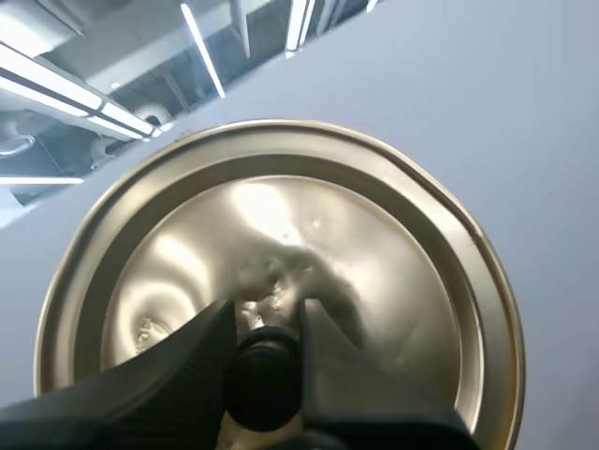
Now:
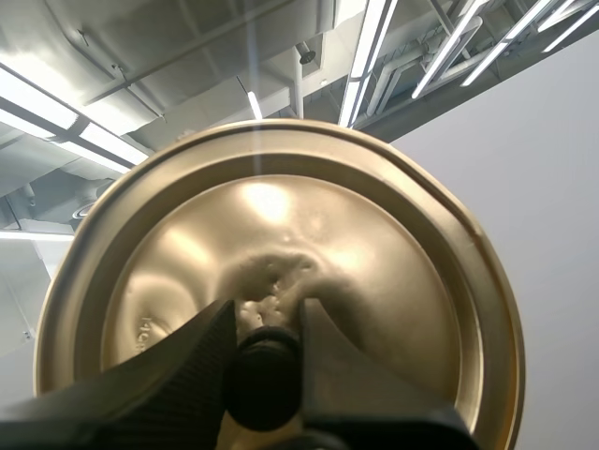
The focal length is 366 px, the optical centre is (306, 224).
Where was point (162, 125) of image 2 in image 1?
[84, 45]
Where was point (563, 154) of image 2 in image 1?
[511, 65]
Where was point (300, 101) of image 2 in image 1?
[243, 19]
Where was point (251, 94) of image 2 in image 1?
[185, 8]
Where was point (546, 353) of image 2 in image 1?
hidden
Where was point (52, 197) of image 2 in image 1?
out of view
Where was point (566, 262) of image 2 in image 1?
[508, 178]
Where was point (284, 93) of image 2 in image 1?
[225, 9]
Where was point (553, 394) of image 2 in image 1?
hidden
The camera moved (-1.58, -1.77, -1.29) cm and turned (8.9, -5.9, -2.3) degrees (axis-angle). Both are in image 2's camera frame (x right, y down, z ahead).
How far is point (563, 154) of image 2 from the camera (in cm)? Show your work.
Same point in image 1: (511, 65)
Lens distortion: small
Corrected for the turn = (511, 65) rotated by (-8.9, 5.9, 2.3) degrees = (556, 130)
Disparity in y = 130 − 154 = -24 px
Pixels from centre = 130 − 224 = -94 px
Depth = (focal length × move down − pixels from centre × move ahead) / disparity = (366 × (-1.77) − (-94) × (-1.29)) / (-24) = (-647.82 − 121.26) / (-24) = -769.08 / (-24) = 32.0 cm
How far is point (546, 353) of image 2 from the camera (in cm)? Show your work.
Same point in image 1: hidden, so can't triangulate
Depth ≈ 31.2 cm
